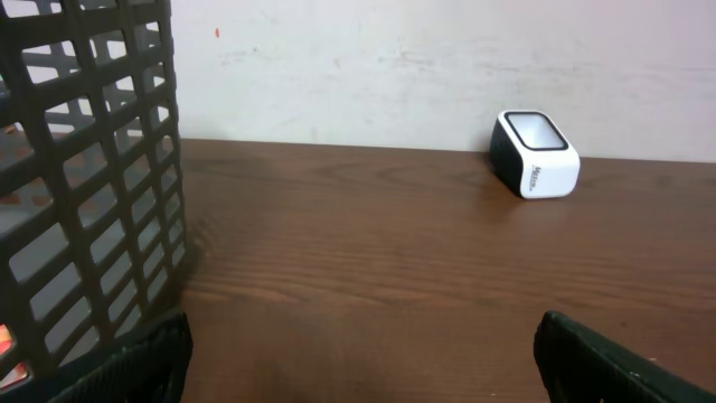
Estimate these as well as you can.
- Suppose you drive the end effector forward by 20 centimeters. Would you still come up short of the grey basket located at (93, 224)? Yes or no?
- no
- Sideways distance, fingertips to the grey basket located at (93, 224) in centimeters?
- 13.3 centimeters left
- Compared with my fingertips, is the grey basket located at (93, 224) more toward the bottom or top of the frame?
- top
